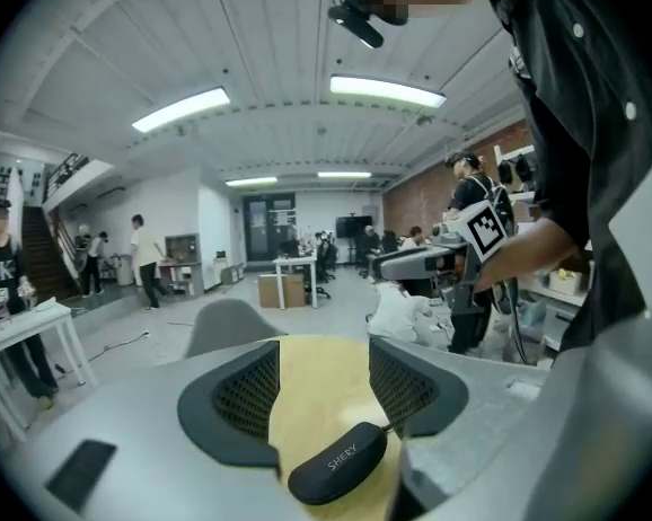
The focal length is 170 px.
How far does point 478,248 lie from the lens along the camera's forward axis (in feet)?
0.604

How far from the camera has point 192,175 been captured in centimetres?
304.6

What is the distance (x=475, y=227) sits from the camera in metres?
0.191

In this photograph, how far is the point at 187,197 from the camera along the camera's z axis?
3.085 m

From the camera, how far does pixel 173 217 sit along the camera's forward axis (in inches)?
122.14

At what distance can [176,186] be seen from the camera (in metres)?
3.038

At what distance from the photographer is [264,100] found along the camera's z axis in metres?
1.836

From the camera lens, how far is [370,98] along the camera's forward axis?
1868 mm
